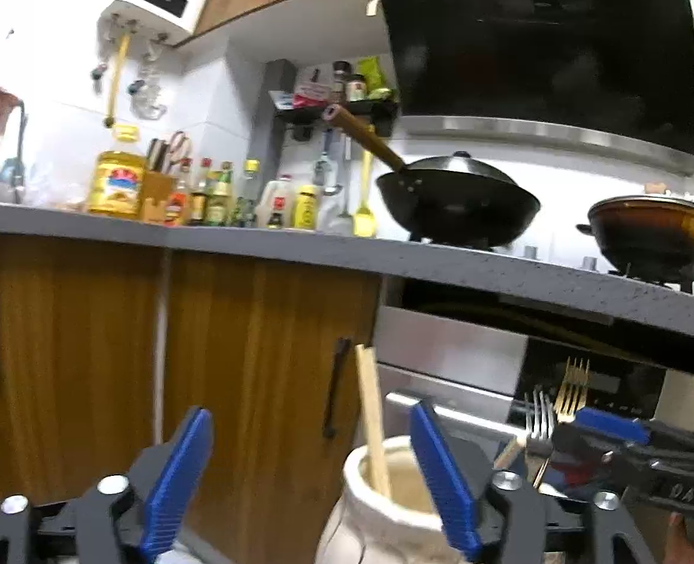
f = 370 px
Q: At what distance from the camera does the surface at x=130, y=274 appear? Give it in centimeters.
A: From the lens, the surface at x=130, y=274 is about 63.7 centimeters away.
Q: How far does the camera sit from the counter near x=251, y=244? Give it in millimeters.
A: Seen from the camera, the counter near x=251, y=244 lies at a depth of 564 millimeters.
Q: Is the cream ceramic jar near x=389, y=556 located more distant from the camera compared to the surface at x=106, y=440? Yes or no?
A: no
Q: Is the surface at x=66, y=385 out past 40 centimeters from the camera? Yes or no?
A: yes
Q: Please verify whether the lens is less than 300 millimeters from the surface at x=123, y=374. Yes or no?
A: no
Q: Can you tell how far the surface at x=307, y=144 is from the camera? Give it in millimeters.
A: In camera coordinates, the surface at x=307, y=144 has a depth of 1254 millimeters.
